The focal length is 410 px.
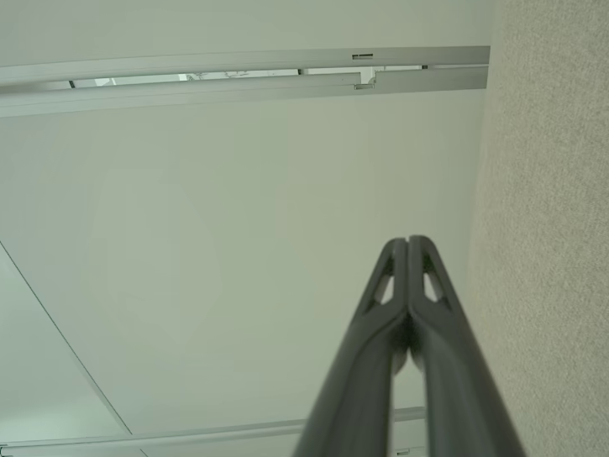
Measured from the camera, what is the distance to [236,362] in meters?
1.130

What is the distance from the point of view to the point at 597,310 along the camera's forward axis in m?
0.197

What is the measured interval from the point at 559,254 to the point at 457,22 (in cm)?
56.1

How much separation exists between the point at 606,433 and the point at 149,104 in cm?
80.0

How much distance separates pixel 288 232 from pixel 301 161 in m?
0.166

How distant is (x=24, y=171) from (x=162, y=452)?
0.902 m

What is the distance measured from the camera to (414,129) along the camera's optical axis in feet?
2.462

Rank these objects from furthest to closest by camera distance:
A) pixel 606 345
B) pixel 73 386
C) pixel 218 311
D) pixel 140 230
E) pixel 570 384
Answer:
pixel 73 386 > pixel 218 311 > pixel 140 230 > pixel 570 384 > pixel 606 345

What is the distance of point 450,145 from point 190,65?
483mm

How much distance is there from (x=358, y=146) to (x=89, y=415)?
3.525 feet

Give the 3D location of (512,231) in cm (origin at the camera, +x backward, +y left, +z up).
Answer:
(-31.2, -16.8, -0.3)

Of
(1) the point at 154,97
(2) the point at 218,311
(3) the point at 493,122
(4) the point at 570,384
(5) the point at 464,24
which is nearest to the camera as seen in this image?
(4) the point at 570,384

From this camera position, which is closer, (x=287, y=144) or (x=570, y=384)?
(x=570, y=384)

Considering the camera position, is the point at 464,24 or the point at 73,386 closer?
the point at 464,24

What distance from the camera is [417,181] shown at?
2.645ft

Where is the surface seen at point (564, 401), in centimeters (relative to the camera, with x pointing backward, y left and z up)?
(-23.8, -16.4, -11.2)

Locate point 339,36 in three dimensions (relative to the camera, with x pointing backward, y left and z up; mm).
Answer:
(-687, -58, 323)

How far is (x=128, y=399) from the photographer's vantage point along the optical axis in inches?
48.39

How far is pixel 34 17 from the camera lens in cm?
73.0

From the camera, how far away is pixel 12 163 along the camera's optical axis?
0.877m

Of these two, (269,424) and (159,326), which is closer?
(159,326)

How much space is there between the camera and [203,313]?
3.438 feet

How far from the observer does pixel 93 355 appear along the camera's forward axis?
1.144 meters
